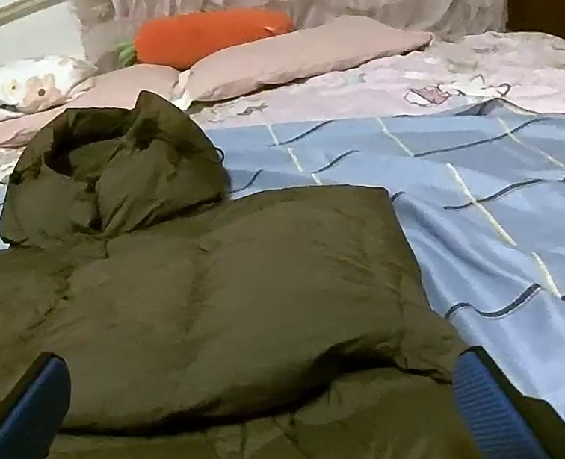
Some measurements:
When the orange carrot cushion at (211,35) and the dark olive hooded puffer jacket at (211,326) are compared by camera distance, the farther is the orange carrot cushion.
When point (122,120) and point (84,325) are compared by camera distance, the farther is point (122,120).
When point (435,268) and point (450,369) are compared by camera distance, the farther is point (435,268).
